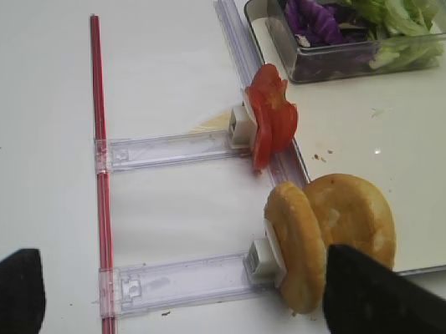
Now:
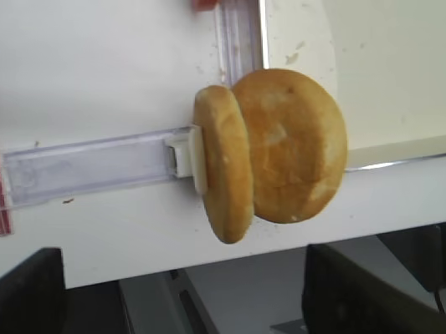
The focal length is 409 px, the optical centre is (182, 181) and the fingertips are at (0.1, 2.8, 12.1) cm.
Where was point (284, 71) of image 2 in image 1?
[324, 176]
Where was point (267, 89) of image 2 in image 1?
[316, 190]
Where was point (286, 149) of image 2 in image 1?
[343, 224]
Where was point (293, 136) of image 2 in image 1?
[344, 211]
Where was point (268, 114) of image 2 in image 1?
[322, 206]
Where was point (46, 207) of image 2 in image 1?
[147, 319]
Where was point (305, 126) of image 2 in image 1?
[350, 198]
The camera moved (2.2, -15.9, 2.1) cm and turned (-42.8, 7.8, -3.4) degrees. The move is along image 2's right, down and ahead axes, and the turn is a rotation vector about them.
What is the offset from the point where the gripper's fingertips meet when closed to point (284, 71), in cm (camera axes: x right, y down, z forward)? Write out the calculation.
In image 1: (324, 176)
Lens distortion: small
With the camera's turn undone = (324, 176) rotated by (42.8, -7.8, 3.4) degrees = (311, -186)
Parallax in y = -186 − 71 = -257 px
Pixels from centre = -186 − 181 = -367 px
Depth = (focal length × move down − pixels from centre × move ahead) ÷ parallax = (409 × (-15.9) − (-367) × 2.1) ÷ (-257) = (-6503.1 − (-770.7)) ÷ (-257) = -5732.4 ÷ (-257) = 22.3 cm
Right of the camera = (x − centre x) × depth ÷ focal length = (284 − 182) × 22.3 ÷ 409 = 5.6 cm
Down from the camera = (y − centre y) × depth ÷ focal length = (71 − 181) × 22.3 ÷ 409 = -6.0 cm
From the fingertips = (right, down, depth) − fingertips = (5.6, -6.0, 22.3) − (0.1, 2.8, 12.1) = (5.5, -8.8, 10.2) cm
Between the fingers? no
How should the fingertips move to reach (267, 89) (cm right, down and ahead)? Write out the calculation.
In image 1: (316, 190)
Lens distortion: small
With the camera's turn undone = (316, 190) rotated by (42.8, -7.8, 3.4) degrees = (296, -163)
Parallax in y = -163 − 89 = -252 px
Pixels from centre = -163 − 181 = -344 px
Depth = (focal length × move down − pixels from centre × move ahead) ÷ parallax = (409 × (-15.9) − (-344) × 2.1) ÷ (-252) = (-6503.1 − (-722.4)) ÷ (-252) = -5780.7 ÷ (-252) = 22.9 cm
Right of the camera = (x − centre x) × depth ÷ focal length = (267 − 182) × 22.9 ÷ 409 = 4.8 cm
Down from the camera = (y − centre y) × depth ÷ focal length = (89 − 181) × 22.9 ÷ 409 = -5.2 cm
From the fingertips = (right, down, depth) − fingertips = (4.8, -5.2, 22.9) − (0.1, 2.8, 12.1) = (4.7, -8.0, 10.8) cm
Between the fingers? no
